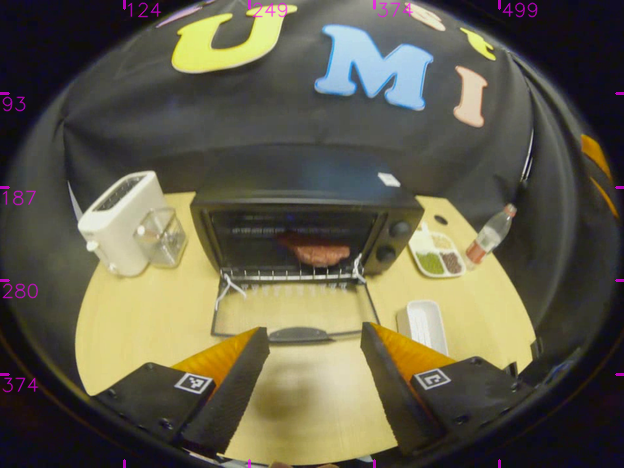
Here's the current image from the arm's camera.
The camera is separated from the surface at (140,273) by 36 centimetres.
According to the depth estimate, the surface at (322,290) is 38 centimetres from the camera.
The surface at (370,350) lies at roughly 11 centimetres from the camera.
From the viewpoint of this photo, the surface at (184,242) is 43 centimetres away.
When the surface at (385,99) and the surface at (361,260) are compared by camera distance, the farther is the surface at (385,99).
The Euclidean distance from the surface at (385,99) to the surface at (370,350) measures 63 centimetres.
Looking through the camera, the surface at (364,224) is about 33 centimetres away.
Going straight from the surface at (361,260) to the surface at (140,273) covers 50 centimetres.
